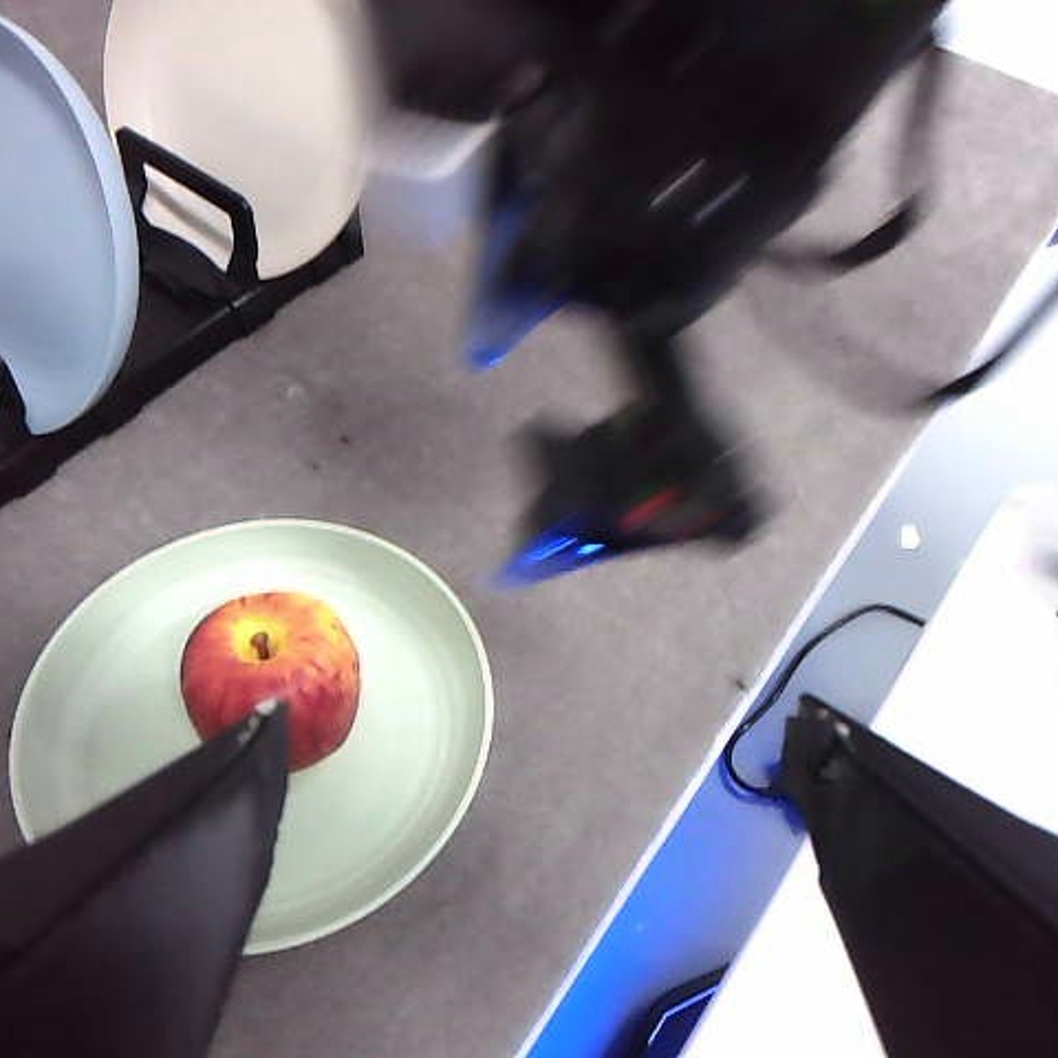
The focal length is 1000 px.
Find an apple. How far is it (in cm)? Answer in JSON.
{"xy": [272, 644], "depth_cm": 41.4}
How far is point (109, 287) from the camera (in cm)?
46.5
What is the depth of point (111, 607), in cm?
46.3
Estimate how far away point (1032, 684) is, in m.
0.487
